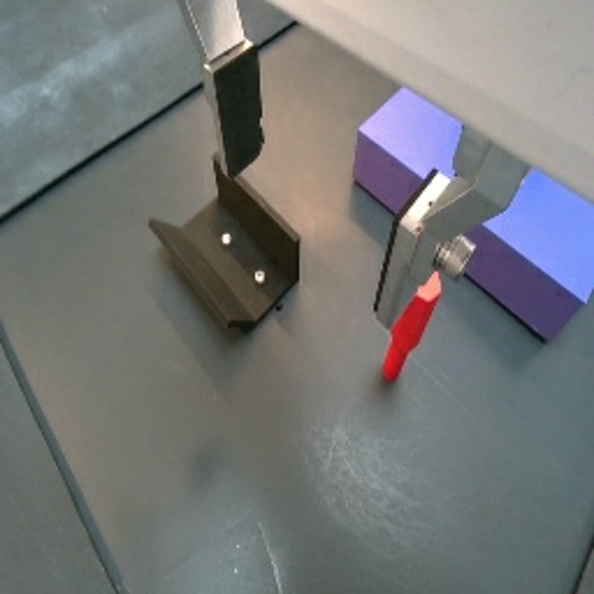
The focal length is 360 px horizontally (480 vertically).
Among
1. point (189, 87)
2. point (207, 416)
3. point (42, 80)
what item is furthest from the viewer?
point (189, 87)

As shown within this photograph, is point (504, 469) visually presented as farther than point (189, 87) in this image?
No

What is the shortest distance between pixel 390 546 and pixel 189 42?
495 mm

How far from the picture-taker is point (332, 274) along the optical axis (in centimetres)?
36.2

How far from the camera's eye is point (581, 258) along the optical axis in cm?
30.0

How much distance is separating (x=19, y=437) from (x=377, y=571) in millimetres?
278

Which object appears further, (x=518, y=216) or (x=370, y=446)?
(x=518, y=216)

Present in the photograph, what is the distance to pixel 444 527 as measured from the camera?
0.27 m

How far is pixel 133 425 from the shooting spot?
0.30 metres

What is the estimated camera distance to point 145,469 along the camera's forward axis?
11.18 inches

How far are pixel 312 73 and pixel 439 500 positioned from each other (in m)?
0.43

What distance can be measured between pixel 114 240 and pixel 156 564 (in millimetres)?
245

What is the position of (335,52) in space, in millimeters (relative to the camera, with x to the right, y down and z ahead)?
(66, -270, 530)

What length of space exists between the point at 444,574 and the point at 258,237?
0.862ft

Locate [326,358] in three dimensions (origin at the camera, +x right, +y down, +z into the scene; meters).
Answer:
(0.032, 0.041, 0.324)

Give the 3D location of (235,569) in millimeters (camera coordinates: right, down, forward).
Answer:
(-39, 145, 255)

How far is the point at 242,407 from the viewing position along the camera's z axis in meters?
0.30

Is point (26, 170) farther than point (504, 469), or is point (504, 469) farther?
point (26, 170)

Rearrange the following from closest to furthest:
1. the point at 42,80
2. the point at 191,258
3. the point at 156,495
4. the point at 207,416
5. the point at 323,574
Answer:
the point at 323,574 < the point at 156,495 < the point at 207,416 < the point at 191,258 < the point at 42,80

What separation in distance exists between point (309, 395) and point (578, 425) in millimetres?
223

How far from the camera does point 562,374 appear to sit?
1.034ft

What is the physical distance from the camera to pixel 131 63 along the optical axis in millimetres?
447

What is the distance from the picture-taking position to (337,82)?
0.50 m
